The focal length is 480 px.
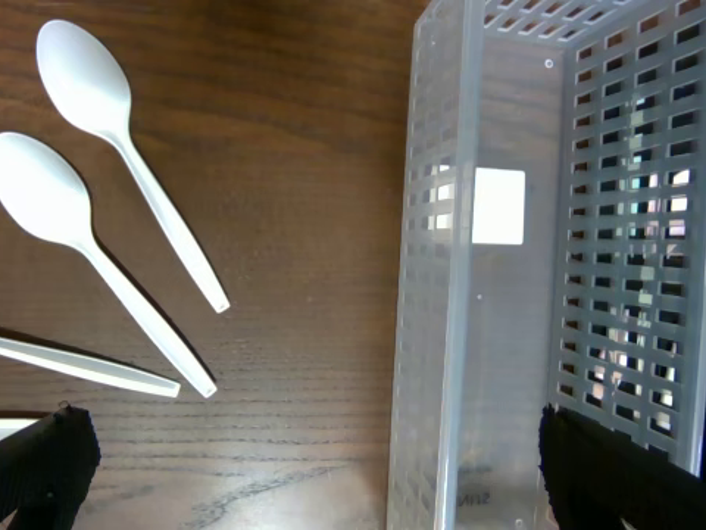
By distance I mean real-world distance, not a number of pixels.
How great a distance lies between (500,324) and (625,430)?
8.4cm

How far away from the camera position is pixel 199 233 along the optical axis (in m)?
0.25

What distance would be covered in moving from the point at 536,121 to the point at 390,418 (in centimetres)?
20.3

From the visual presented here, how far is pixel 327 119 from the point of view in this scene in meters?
0.27

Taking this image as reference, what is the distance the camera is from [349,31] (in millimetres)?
270

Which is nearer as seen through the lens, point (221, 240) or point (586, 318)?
point (221, 240)

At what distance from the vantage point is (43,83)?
8.83 inches

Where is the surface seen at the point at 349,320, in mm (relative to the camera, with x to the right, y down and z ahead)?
(-3, 32, 278)

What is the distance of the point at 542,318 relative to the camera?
0.31 metres

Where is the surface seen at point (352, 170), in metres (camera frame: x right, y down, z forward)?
(-0.001, -0.054, 0.274)

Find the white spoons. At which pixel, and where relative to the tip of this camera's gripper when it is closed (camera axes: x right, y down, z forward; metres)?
(81, 221), offset (-0.129, -0.056, 0.136)

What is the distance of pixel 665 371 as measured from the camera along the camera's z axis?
0.25 meters

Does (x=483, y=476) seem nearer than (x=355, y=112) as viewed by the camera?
No

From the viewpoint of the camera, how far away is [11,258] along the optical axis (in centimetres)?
22.4

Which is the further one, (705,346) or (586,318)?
(586,318)

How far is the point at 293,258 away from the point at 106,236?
9.9 centimetres

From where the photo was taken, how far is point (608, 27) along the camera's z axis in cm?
27.8

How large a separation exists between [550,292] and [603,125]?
103 mm
